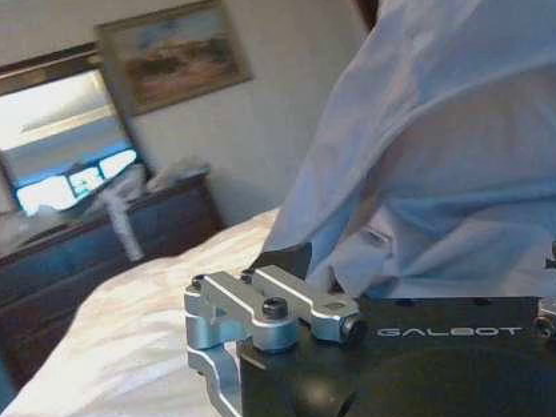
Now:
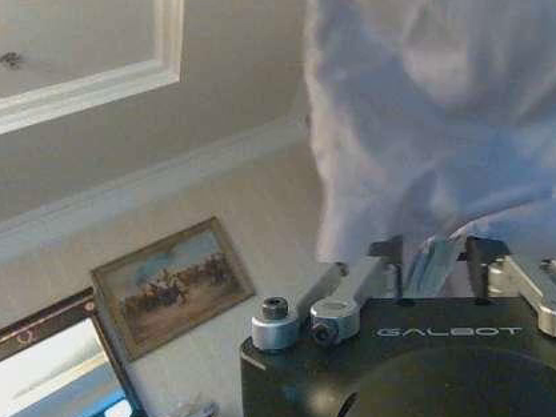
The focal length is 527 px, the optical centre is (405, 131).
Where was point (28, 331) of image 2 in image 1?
[35, 71]
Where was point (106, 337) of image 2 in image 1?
[110, 90]
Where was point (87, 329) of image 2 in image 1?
[92, 80]
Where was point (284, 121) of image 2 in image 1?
out of view
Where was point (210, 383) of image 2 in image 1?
[205, 148]
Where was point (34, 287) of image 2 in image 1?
[39, 31]
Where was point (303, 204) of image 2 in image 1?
[307, 1]
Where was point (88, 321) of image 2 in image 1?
[94, 73]
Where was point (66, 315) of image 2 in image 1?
[71, 63]
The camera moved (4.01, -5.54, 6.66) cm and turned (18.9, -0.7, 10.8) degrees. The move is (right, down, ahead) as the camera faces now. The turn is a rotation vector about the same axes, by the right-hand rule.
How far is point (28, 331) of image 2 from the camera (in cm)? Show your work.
In image 1: (35, 71)
Lens distortion: too large to triangulate
Depth by eye ≈ 290.6 cm
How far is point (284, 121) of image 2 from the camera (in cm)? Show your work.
In image 1: out of view, so can't triangulate
Depth by eye ≈ 426.4 cm
